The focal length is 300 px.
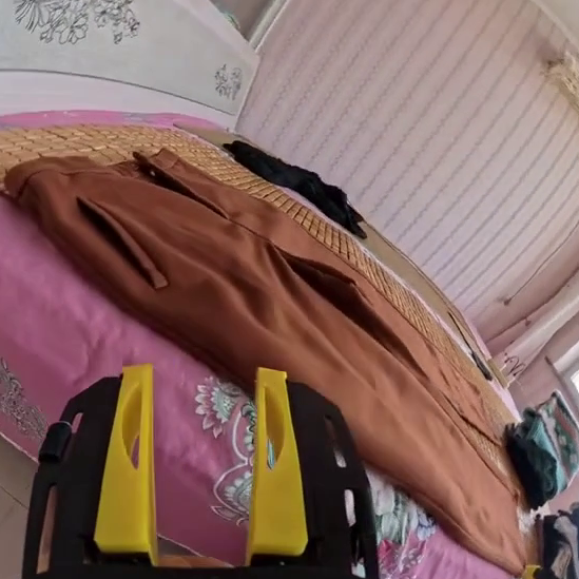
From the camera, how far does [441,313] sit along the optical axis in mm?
1259

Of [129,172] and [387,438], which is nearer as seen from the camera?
[387,438]

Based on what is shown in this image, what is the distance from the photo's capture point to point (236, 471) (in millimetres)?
186

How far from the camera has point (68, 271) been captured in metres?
0.197

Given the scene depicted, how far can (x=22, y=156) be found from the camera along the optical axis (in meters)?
0.291

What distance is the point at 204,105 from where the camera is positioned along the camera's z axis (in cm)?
128.5

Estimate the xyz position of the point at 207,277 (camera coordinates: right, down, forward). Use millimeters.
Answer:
(-67, -11, 241)

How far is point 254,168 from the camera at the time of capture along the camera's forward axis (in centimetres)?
101.0

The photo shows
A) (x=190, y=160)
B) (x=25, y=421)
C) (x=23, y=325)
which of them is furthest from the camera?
(x=190, y=160)

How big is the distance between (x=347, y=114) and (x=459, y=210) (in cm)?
92.2

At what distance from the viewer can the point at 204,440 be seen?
184 millimetres

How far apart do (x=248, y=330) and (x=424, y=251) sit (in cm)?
207.8

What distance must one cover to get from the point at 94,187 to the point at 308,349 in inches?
11.24

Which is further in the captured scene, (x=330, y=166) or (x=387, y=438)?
(x=330, y=166)

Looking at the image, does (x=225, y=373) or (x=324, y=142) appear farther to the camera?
(x=324, y=142)

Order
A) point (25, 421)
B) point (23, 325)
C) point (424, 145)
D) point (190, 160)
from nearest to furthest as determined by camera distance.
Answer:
point (23, 325) < point (25, 421) < point (190, 160) < point (424, 145)

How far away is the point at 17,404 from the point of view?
19.5 centimetres

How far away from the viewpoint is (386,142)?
181.7 cm

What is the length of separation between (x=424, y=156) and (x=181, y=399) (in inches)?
83.06

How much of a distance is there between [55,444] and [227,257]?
0.249m

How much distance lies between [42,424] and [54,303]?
5.45 inches

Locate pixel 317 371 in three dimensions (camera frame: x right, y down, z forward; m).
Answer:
(0.026, 0.070, 0.255)

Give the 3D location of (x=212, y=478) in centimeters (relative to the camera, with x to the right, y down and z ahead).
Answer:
(-5.2, 13.6, 18.1)
